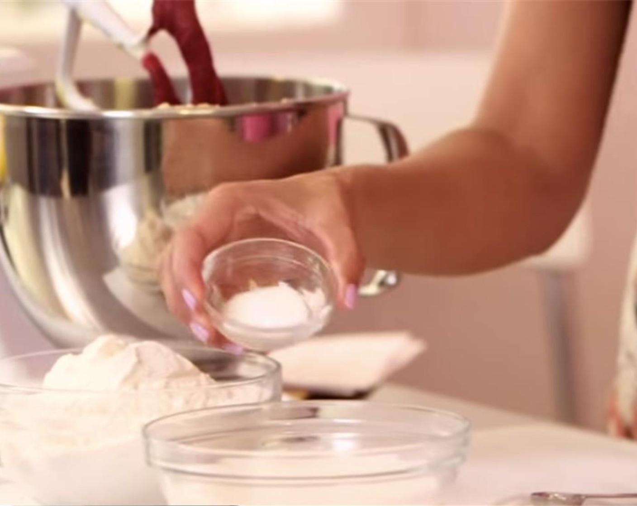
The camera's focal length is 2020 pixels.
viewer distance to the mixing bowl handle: 52.3 inches
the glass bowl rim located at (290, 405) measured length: 6.3 inches
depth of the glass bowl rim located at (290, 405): 41.0 inches
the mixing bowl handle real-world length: 4.4 inches
